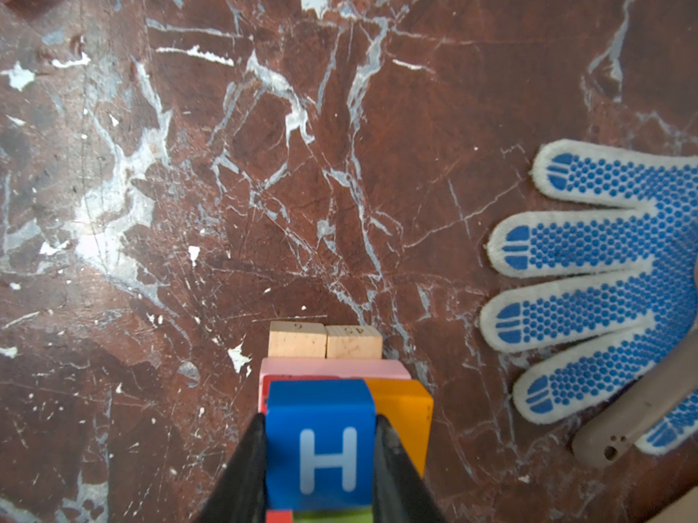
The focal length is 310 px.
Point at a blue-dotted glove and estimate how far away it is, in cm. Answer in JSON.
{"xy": [635, 246], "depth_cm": 15.3}
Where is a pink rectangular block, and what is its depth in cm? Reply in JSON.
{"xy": [310, 368], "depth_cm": 12.5}
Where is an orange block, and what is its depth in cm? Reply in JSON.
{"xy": [404, 402], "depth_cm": 10.9}
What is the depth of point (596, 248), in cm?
15.1
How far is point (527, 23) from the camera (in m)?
0.144
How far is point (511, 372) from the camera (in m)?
0.161
